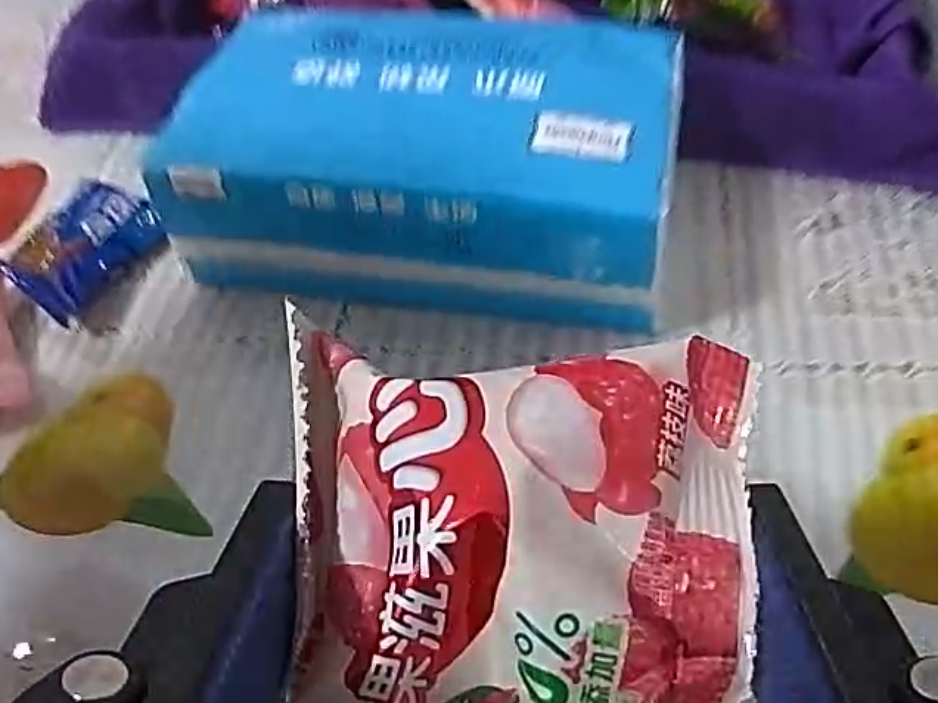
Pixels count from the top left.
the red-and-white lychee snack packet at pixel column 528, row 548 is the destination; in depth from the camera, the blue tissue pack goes closer
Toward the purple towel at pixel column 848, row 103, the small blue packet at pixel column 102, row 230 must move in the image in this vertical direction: up.
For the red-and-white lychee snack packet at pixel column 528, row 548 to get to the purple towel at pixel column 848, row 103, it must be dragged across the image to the right.
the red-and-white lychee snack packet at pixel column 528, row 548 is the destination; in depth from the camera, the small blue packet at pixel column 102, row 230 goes closer
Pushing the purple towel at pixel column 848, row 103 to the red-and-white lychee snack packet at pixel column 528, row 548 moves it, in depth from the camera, closer
